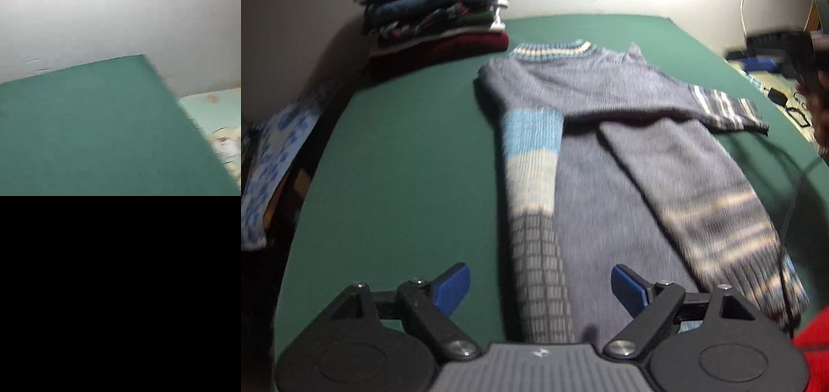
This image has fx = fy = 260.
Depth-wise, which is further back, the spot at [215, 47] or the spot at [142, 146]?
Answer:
Probably the spot at [215, 47].
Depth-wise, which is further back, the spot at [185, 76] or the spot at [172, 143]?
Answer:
Probably the spot at [185, 76].
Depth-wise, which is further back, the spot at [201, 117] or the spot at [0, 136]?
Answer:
Probably the spot at [201, 117].
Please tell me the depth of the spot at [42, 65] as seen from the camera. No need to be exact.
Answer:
I'd say 576 mm.
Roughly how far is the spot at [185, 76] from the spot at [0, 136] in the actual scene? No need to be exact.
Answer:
roughly 485 mm
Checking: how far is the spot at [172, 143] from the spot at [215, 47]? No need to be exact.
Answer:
~436 mm
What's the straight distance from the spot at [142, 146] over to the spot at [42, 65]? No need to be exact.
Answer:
The distance is about 347 mm.
